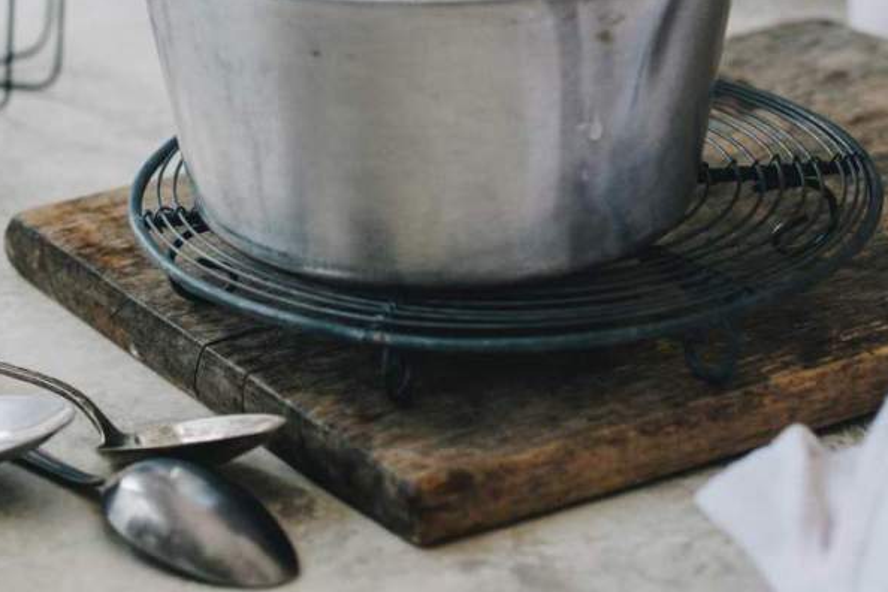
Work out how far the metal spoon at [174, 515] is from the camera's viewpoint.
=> The metal spoon at [174, 515] sits about 0.805 m away.
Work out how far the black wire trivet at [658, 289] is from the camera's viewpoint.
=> The black wire trivet at [658, 289] sits about 0.865 m away.
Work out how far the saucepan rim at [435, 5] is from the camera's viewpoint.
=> The saucepan rim at [435, 5] sits about 0.795 m away.
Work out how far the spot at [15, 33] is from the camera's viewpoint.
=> The spot at [15, 33] sits about 1.161 m away.
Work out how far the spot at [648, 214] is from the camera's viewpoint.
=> The spot at [648, 214] sits about 0.856 m away.
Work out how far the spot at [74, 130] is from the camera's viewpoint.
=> The spot at [74, 130] sits about 1.075 m away.
